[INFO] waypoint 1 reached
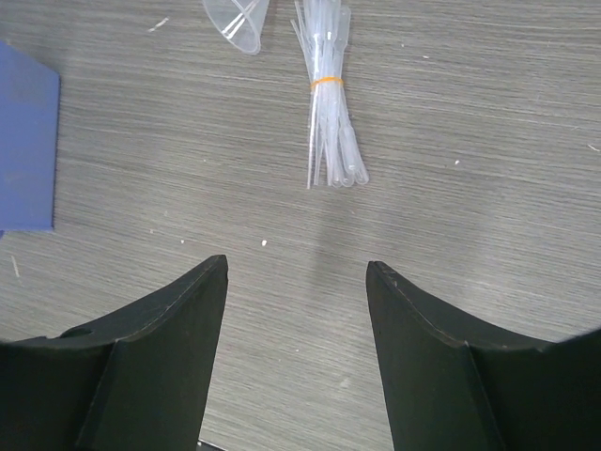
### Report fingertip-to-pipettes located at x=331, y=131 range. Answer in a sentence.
It measures 166 mm.

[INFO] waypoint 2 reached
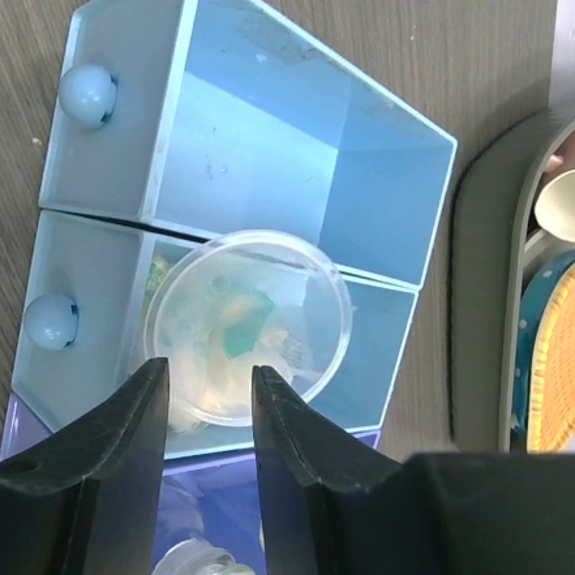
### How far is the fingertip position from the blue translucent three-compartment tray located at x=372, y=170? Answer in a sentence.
Distance is 178 mm.

